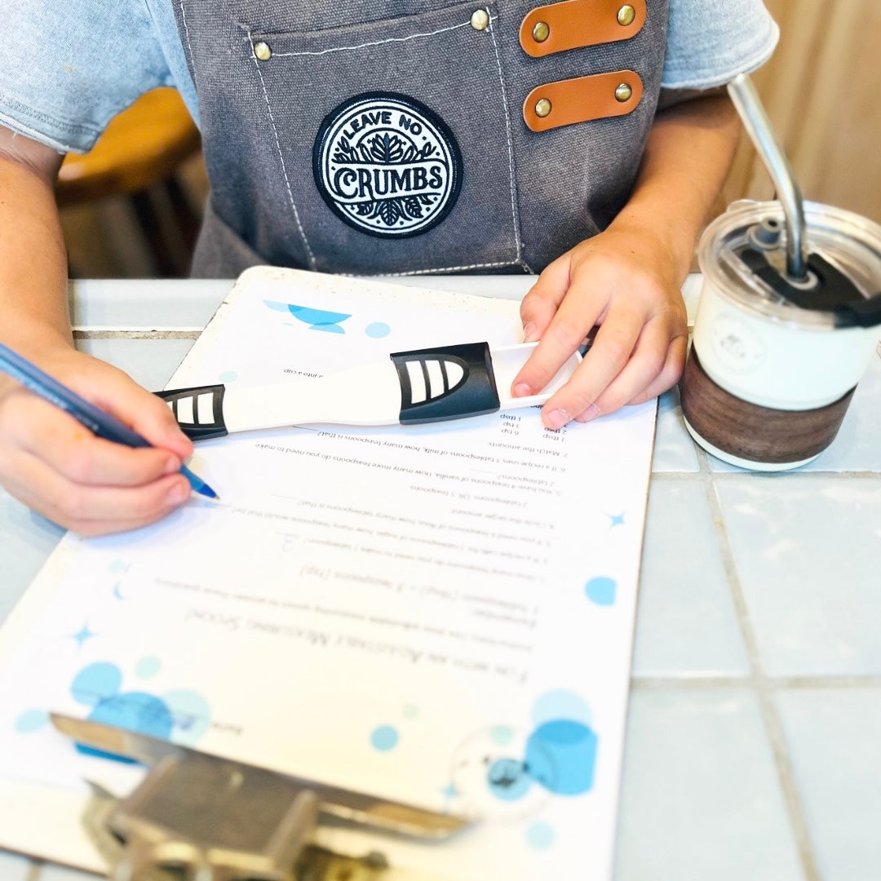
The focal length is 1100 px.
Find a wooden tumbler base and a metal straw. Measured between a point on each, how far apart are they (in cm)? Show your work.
Wooden tumbler base: at (755, 424), depth: about 54.2 cm
Metal straw: at (775, 170), depth: about 49.6 cm
Difference across the image: about 11.4 cm
Depth difference = 54.2 - 49.6 = 4.6 cm
Distance = sqrt(difference across the image^2 + depth difference^2) = sqrt(11.4^2 + 4.6^2) = 12.3 cm
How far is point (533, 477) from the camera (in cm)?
55.6
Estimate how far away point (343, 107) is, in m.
0.643
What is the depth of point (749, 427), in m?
0.546
